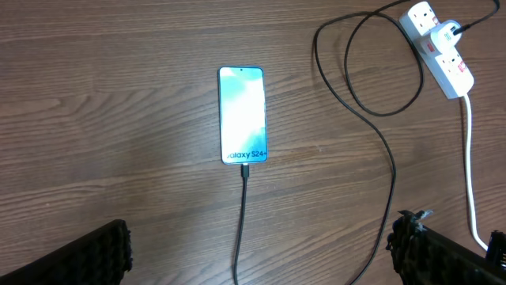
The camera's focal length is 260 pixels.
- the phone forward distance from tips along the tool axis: 13in
